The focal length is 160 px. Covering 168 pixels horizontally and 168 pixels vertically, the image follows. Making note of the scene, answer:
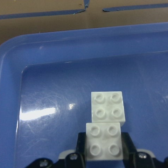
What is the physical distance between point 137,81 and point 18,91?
0.140 metres

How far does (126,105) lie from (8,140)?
12.6 cm

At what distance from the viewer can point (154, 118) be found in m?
0.170

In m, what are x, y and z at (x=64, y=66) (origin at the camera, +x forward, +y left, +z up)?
(0.208, 0.025, 0.022)

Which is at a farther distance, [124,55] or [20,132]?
[124,55]

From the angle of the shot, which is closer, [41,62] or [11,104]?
[11,104]

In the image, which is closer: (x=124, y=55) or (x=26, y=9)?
(x=124, y=55)

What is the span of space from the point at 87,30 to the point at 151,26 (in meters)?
0.078

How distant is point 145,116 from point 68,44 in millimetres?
121

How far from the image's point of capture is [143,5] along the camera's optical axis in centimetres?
26.5

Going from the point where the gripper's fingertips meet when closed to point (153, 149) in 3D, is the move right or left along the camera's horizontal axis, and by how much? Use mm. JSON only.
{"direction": "right", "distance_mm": 49}

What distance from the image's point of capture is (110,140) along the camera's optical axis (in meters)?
0.143

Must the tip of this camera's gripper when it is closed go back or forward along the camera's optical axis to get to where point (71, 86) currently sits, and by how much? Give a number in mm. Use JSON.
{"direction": "forward", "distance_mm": 35}

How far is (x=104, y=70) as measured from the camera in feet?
0.666

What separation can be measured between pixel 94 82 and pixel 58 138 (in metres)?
0.075

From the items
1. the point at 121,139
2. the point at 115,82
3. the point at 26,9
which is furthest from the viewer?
the point at 26,9

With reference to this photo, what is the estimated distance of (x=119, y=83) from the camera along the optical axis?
0.193 m

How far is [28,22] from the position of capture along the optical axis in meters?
0.252

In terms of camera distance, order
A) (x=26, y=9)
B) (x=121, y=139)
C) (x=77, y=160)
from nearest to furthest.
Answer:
1. (x=77, y=160)
2. (x=121, y=139)
3. (x=26, y=9)

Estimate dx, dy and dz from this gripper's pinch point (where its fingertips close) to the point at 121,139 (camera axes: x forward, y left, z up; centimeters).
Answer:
(-1.5, -1.5, 0.8)

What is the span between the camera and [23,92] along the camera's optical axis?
0.633ft

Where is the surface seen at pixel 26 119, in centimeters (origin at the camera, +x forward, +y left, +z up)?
(17.7, 6.1, -3.8)

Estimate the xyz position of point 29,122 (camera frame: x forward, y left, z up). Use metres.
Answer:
(0.175, 0.057, -0.041)

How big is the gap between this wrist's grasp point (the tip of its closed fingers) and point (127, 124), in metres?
0.031

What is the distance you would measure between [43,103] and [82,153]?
0.084 m

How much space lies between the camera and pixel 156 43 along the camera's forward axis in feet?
0.670

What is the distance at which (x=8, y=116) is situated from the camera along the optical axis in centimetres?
17.1
